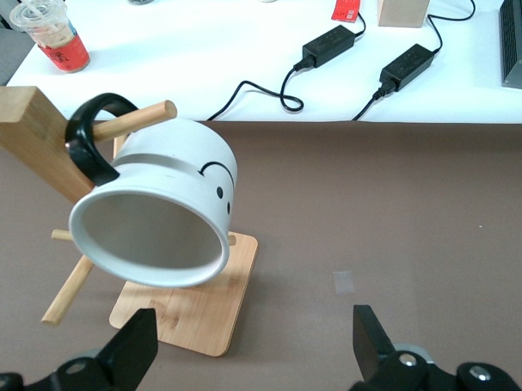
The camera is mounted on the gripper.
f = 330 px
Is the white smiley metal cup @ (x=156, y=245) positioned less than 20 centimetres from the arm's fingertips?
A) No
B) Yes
B)
